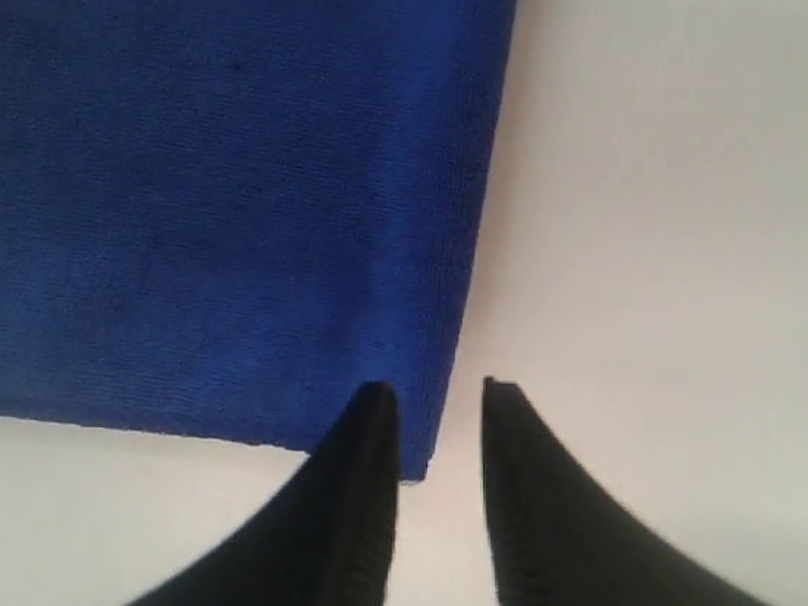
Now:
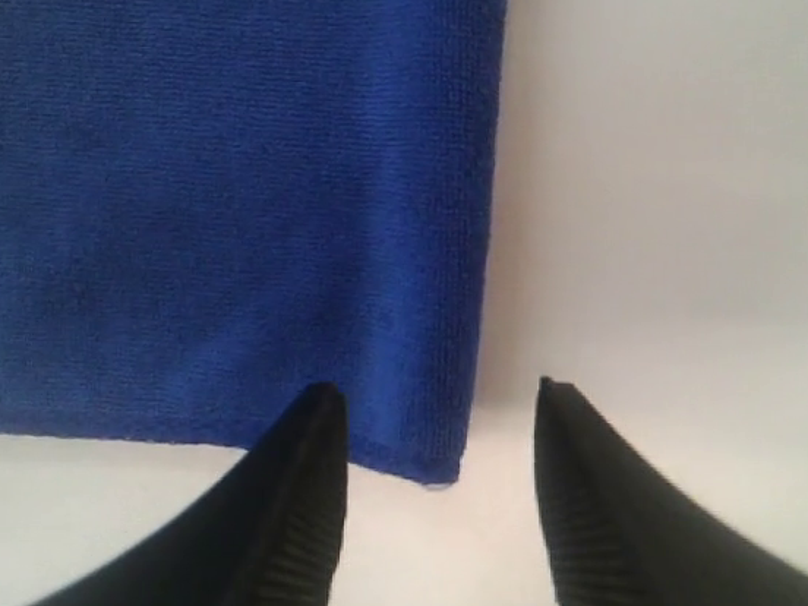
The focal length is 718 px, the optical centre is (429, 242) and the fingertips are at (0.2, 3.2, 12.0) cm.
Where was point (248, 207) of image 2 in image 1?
[272, 245]
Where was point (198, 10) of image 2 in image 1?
[247, 83]
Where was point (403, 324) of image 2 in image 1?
[394, 351]
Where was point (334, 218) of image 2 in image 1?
[344, 262]
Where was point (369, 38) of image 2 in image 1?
[388, 123]
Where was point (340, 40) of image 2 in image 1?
[363, 120]
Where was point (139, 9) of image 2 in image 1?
[197, 75]
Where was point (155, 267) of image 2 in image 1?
[186, 287]
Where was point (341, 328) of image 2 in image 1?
[341, 350]
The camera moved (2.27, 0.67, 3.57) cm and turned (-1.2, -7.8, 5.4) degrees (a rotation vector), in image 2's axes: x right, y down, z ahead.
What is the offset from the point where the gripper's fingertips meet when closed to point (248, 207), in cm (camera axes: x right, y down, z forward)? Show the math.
In image 1: (272, 245)
Lens distortion: small
Corrected for the turn = (272, 245) rotated by (1.2, 7.8, -5.4) degrees = (372, 240)
Shift in x = 372 − 248 = 124 px
Pixels from centre = 372 − 429 = -57 px
Depth = (focal length × move right − pixels from centre × move ahead) / shift = (718 × 2.27 − (-57) × 3.57) / 124 = (1629.86 − (-203.49)) / 124 = 1833.35 / 124 = 14.8 cm
Right of the camera = (x − centre x) × depth / focal length = (248 − 429) × 14.8 / 718 = -3.7 cm
Down from the camera = (y − centre y) × depth / focal length = (207 − 242) × 14.8 / 718 = -0.7 cm
Offset = (right, down, depth) − fingertips = (-3.7, -0.7, 14.8) − (0.2, 3.2, 12.0) = (-3.9, -3.9, 2.8) cm
Between the fingers? no
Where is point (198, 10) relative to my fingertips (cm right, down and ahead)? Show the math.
In image 1: (247, 83)
Lens distortion: small
Corrected for the turn = (247, 83) rotated by (1.2, 7.8, -5.4) degrees = (333, 84)
Shift in x = 333 − 198 = 135 px
Pixels from centre = 333 − 429 = -96 px
Depth = (focal length × move right − pixels from centre × move ahead) / shift = (718 × 2.27 − (-96) × 3.57) / 135 = (1629.86 − (-342.72)) / 135 = 1972.58 / 135 = 14.6 cm
Right of the camera = (x − centre x) × depth / focal length = (198 − 429) × 14.6 / 718 = -4.7 cm
Down from the camera = (y − centre y) × depth / focal length = (10 − 242) × 14.6 / 718 = -4.7 cm
Offset = (right, down, depth) − fingertips = (-4.7, -4.7, 14.6) − (0.2, 3.2, 12.0) = (-4.9, -7.9, 2.6) cm
Between the fingers? no
